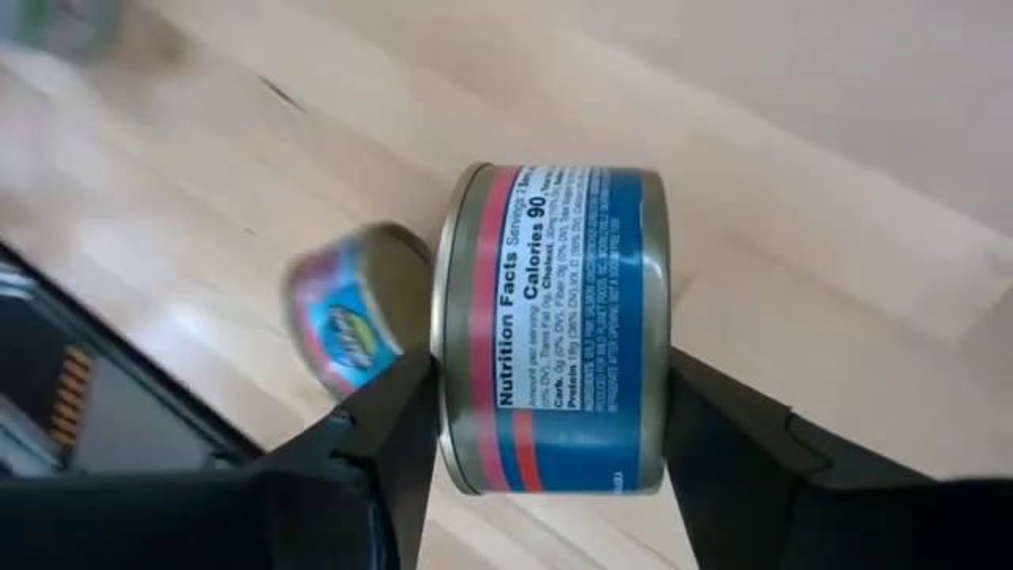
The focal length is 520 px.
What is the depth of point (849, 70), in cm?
20.5
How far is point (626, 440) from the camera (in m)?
0.093
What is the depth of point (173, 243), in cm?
36.0
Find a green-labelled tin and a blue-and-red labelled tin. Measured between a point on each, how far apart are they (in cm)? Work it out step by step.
Green-labelled tin: pixel (68, 29), depth ≈ 32.3 cm
Blue-and-red labelled tin: pixel (550, 292), depth ≈ 9.3 cm
Offset in the image plane ≈ 32.5 cm
Depth offset = 32.3 - 9.3 = 23.0 cm
Total distance = sqrt(offset in the image plane^2 + depth offset^2) = sqrt(32.5^2 + 23.0^2) = 39.8 cm
